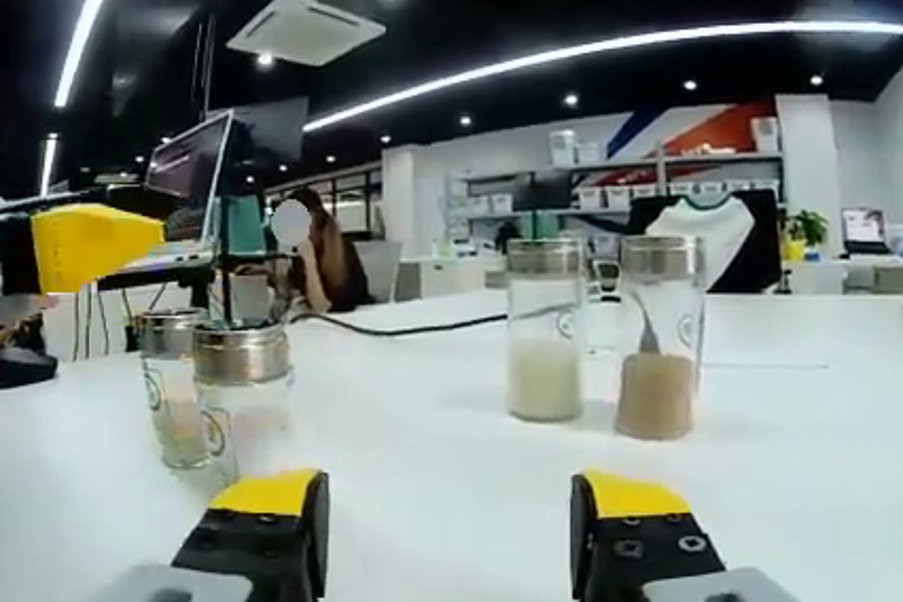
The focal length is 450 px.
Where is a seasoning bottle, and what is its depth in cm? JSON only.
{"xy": [545, 280], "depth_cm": 28.0}
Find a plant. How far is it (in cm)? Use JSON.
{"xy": [808, 223], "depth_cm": 227.0}
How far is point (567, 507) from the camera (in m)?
0.18
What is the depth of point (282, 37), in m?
2.90
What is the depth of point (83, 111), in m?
3.62
